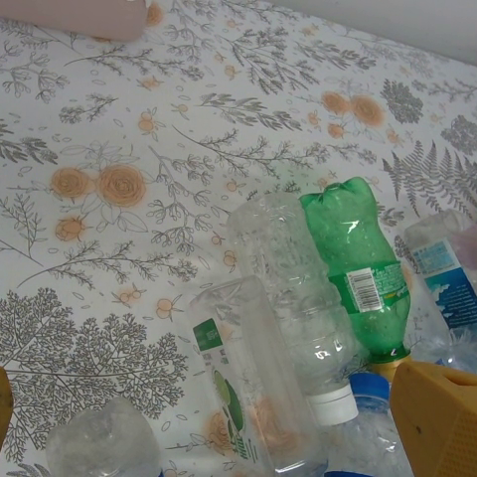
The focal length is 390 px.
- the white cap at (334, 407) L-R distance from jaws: Right 9 cm.
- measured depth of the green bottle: 29 cm.
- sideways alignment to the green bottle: Right 12 cm.
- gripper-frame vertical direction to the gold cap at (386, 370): Down.
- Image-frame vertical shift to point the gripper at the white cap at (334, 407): Down.
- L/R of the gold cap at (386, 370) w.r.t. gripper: Right.
